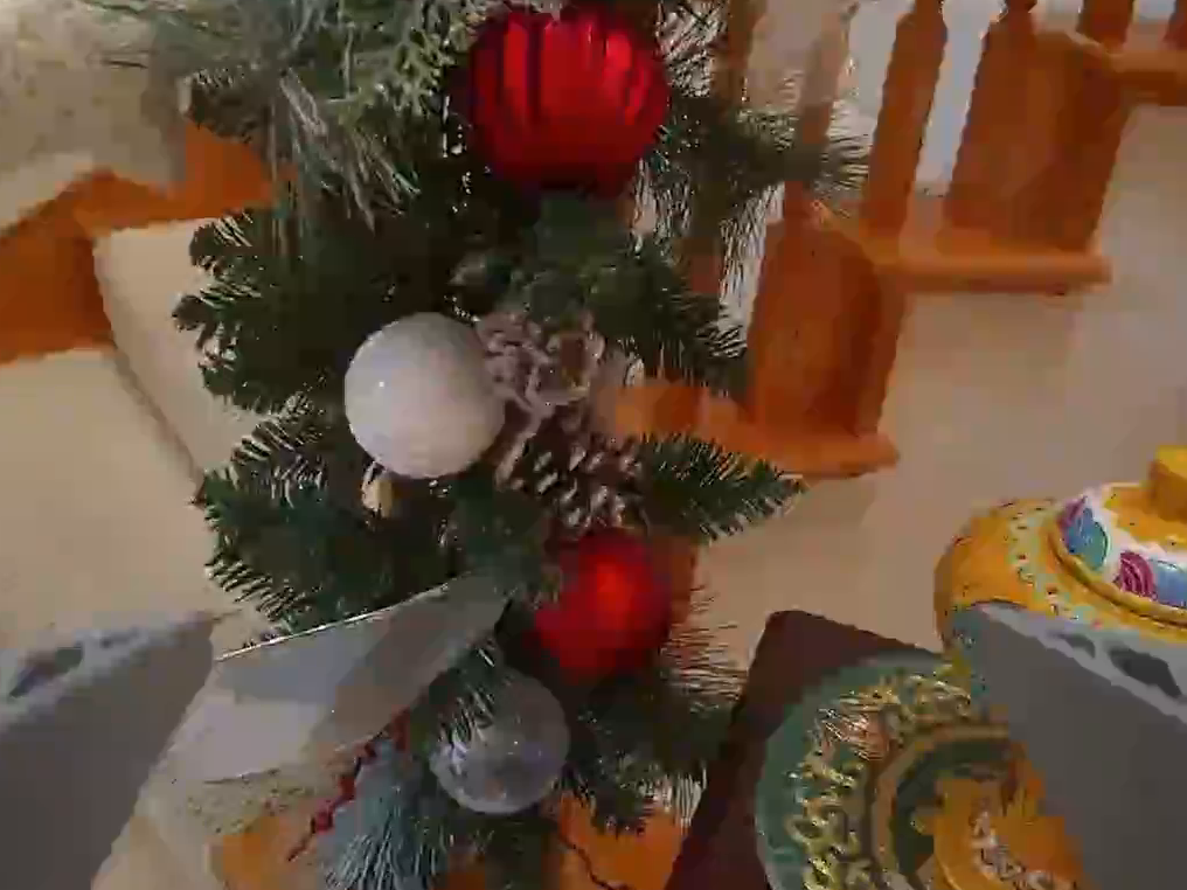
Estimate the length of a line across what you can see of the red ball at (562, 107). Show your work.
Actual span ≈ 6.3 cm
Edge pixels: (556, 187), (571, 8)
Span in the image = √((571 − 556)² + (187 − 8)²) = 180 px
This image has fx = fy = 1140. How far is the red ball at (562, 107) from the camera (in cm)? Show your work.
Depth = focal length × actual span ÷ span in the image = 1140 × 6.3 ÷ 180 = 39.9 cm
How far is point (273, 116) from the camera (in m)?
0.380
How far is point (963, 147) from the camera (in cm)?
106.4
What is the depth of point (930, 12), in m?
1.009
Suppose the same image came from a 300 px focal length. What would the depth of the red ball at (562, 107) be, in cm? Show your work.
Depth = focal length × actual span ÷ span in the image = 300 × 6.3 ÷ 180 = 10.5 cm
